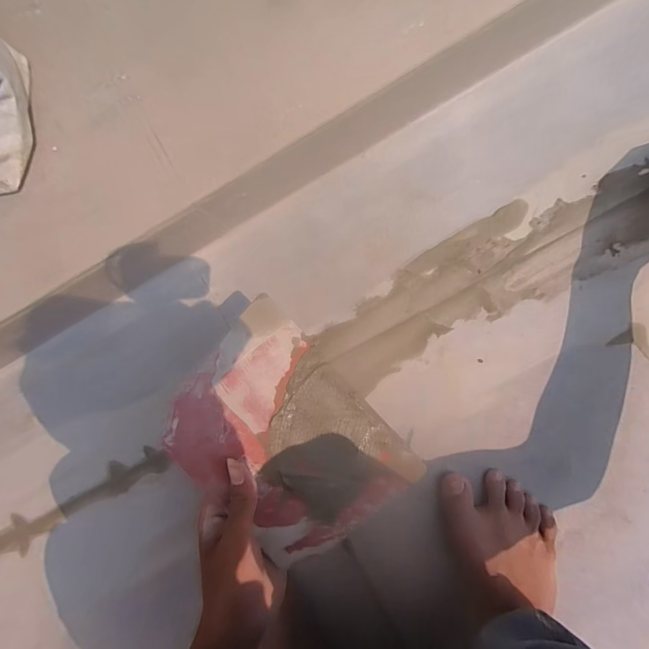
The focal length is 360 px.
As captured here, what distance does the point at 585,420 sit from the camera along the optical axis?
0.399 metres

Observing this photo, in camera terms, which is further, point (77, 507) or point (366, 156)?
point (77, 507)

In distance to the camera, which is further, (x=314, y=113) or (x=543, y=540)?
(x=543, y=540)

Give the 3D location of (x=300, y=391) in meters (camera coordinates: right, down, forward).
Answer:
(-0.021, 0.058, 0.320)

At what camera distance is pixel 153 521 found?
0.453 metres

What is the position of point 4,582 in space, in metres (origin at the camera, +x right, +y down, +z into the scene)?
(-0.411, 0.331, 0.468)

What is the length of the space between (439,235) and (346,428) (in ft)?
0.777

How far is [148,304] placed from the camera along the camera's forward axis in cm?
44.0

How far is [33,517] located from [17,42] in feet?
1.740

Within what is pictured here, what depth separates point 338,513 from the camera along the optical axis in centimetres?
31.1

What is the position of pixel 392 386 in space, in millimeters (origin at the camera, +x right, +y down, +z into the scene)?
(79, 71, 421)

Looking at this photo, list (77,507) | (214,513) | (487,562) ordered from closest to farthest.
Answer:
(214,513)
(487,562)
(77,507)

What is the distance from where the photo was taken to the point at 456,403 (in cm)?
41.2

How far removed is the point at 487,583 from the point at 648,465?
0.218 meters

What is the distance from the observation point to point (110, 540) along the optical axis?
46.2 cm

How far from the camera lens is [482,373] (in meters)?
0.409

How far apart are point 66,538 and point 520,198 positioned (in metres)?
0.686

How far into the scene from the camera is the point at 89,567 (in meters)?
0.465

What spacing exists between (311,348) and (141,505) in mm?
325

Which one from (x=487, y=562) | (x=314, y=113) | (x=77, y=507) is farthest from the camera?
(x=77, y=507)

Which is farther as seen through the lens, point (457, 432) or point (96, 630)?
point (96, 630)

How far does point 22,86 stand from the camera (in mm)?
331

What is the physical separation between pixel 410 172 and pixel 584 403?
321 mm
